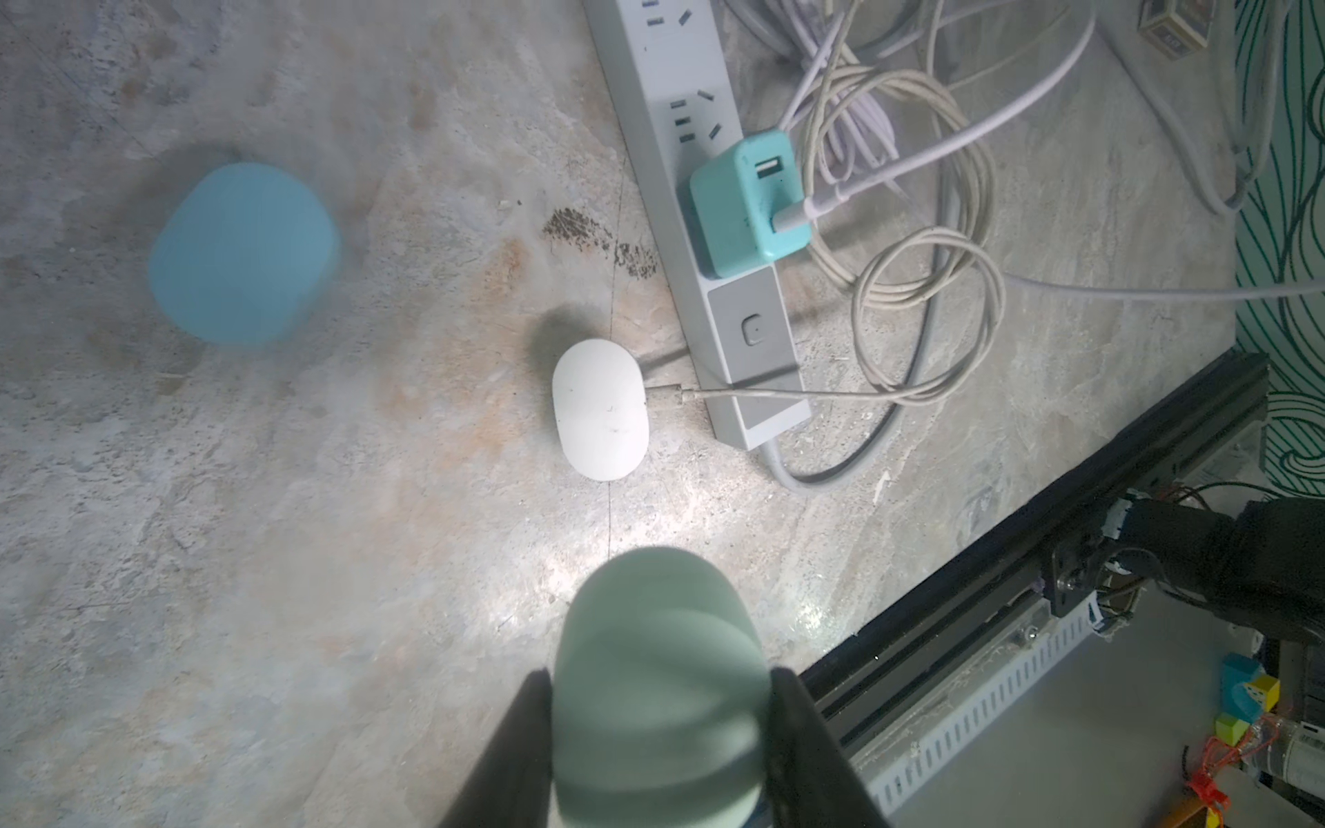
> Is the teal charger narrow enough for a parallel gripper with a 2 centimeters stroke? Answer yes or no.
No
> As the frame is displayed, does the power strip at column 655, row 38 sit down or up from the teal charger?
up
